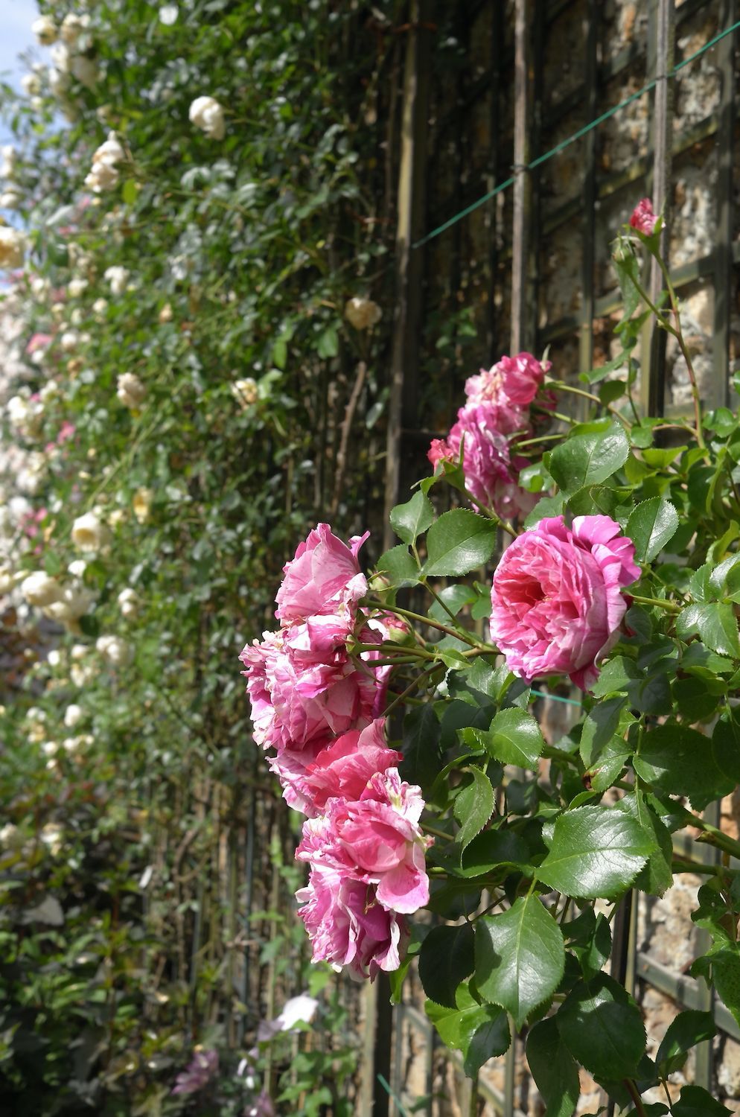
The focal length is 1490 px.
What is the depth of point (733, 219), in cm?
111.3
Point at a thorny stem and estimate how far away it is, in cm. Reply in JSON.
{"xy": [682, 348], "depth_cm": 95.3}
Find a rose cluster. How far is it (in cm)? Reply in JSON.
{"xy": [337, 759], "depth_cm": 75.7}
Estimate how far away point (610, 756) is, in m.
0.789
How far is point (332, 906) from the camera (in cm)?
73.2
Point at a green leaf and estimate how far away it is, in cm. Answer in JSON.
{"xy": [519, 958], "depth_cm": 69.8}
